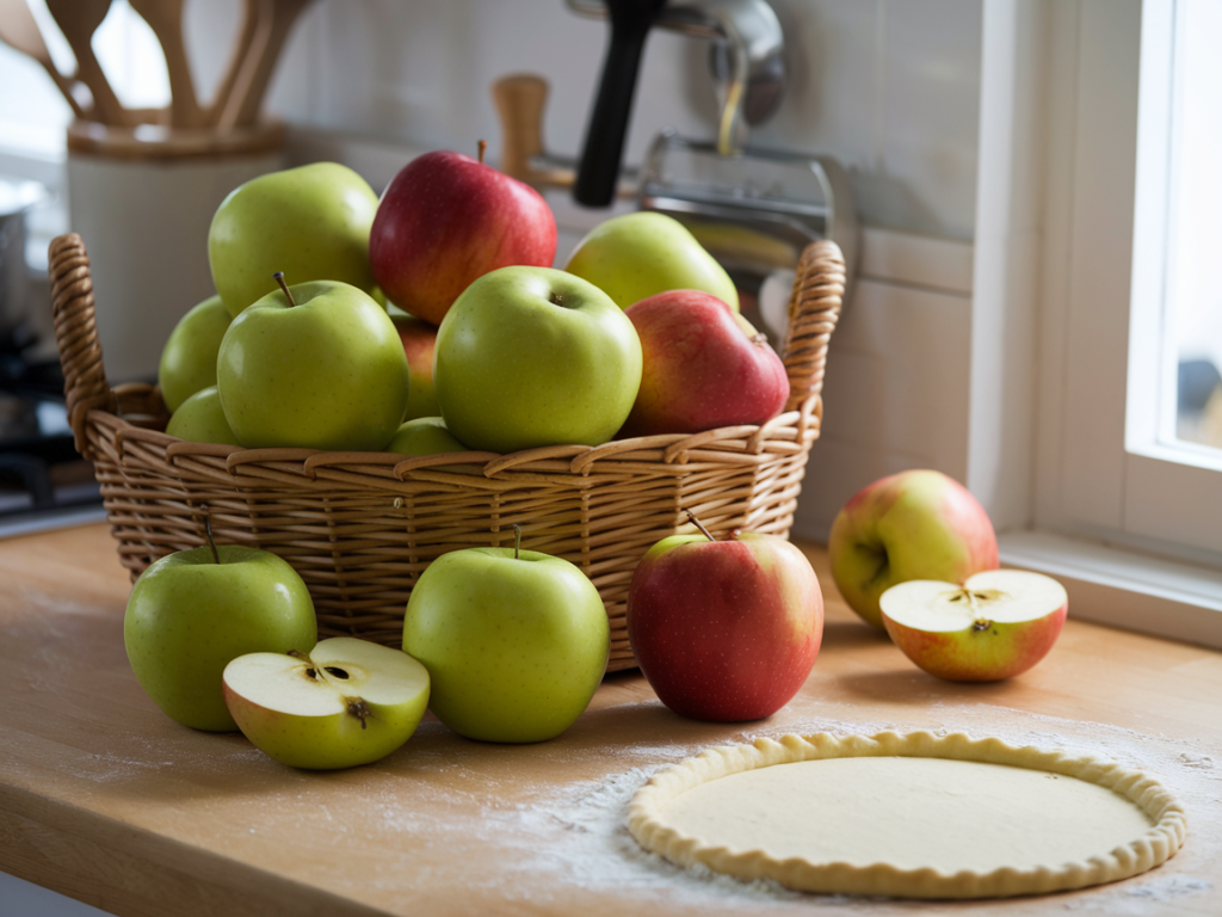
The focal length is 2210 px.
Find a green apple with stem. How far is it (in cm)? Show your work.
Position in the image: (508, 641)
Endpoints: (427, 567), (581, 709)
Apparent size = sqrt((581 - 427)**2 + (709 - 567)**2) = 209 px
Actual size ~ 8.0 cm
Distance = focal length * actual size / apparent size = 2210 * 8.0 / 209 = 84.6 cm
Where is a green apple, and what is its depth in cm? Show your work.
Position in the image: (536, 361)
Endpoints: (433, 363), (641, 361)
Apparent size = sqrt((641 - 433)**2 + (363 - 361)**2) = 208 px
Actual size ~ 8.2 cm
Distance = focal length * actual size / apparent size = 2210 * 8.2 / 208 = 87.1 cm
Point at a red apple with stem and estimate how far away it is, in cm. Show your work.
Position in the image: (724, 622)
Endpoints: (631, 583), (813, 659)
Apparent size = sqrt((813 - 631)**2 + (659 - 583)**2) = 197 px
Actual size ~ 7.7 cm
Distance = focal length * actual size / apparent size = 2210 * 7.7 / 197 = 86.4 cm
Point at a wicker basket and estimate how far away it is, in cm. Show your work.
Position in the image: (436, 498)
Endpoints: (99, 479), (802, 473)
Apparent size = sqrt((802 - 99)**2 + (479 - 473)**2) = 703 px
Actual size ~ 28.9 cm
Distance = focal length * actual size / apparent size = 2210 * 28.9 / 703 = 90.9 cm
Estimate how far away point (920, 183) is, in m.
1.082
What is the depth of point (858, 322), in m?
1.118
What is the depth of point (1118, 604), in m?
1.023
